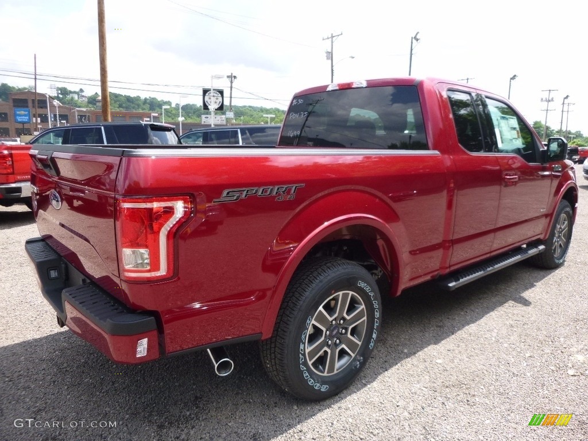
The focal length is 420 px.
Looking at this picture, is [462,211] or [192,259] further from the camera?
[462,211]

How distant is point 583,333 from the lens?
346cm

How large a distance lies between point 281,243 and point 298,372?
745mm

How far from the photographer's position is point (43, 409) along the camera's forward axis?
7.93 ft

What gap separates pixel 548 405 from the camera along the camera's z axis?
8.28ft

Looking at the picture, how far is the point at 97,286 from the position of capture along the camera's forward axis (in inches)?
85.7

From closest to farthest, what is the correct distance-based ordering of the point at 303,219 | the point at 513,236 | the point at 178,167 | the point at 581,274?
the point at 178,167
the point at 303,219
the point at 513,236
the point at 581,274

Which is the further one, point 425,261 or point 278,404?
point 425,261

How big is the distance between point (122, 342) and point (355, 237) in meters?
1.51

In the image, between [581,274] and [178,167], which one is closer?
[178,167]

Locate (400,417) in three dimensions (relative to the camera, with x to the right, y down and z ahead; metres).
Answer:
(0.60, 1.12, 2.41)

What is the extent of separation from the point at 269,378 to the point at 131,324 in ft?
4.09

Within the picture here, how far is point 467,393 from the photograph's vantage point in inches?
104

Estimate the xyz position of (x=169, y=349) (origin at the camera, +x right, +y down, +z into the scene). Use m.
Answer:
(-0.56, 0.58, 1.91)

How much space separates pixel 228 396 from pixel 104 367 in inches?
36.4

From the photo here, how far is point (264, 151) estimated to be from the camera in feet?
7.02

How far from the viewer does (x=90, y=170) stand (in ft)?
6.43

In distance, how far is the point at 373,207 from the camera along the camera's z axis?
8.47 ft

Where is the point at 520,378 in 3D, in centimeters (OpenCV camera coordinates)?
(149, 104, 279)

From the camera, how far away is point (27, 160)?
23.9ft

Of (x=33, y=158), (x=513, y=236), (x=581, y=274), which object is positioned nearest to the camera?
(x=33, y=158)

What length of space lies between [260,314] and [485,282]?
344cm

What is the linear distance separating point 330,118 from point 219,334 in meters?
2.29
